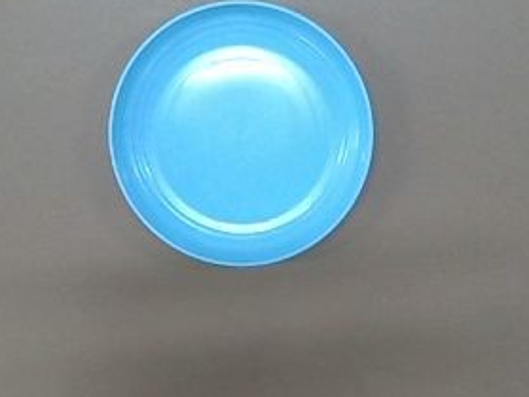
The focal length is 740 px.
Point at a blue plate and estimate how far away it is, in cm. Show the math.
Position in the image: (239, 107)
Edges: (149, 41), (335, 227)
Size in the image = √((335 − 149)² + (227 − 41)²) = 263 px
Actual size ≈ 19.7 cm
Depth = focal length × actual size ÷ size in the image = 740 × 19.7 ÷ 263 = 55.4 cm
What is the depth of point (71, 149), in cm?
57.8
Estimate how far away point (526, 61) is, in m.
0.56
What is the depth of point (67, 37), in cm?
56.1
